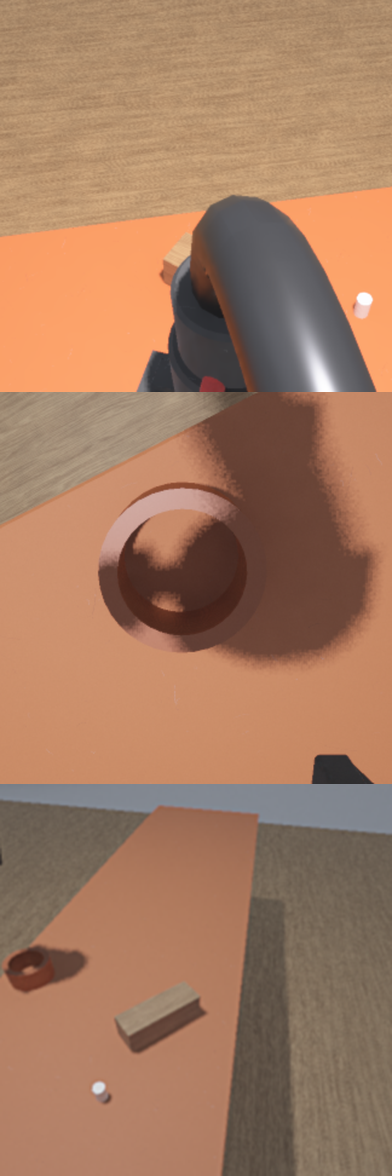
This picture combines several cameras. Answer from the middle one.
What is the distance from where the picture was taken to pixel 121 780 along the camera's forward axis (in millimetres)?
409

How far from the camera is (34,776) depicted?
1.332ft

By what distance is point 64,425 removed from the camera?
1.237 metres

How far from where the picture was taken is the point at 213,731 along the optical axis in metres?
0.401

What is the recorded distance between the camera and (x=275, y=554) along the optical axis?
368 millimetres

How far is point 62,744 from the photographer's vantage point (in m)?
0.400

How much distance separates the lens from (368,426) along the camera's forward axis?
349 mm

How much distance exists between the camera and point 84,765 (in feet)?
1.328
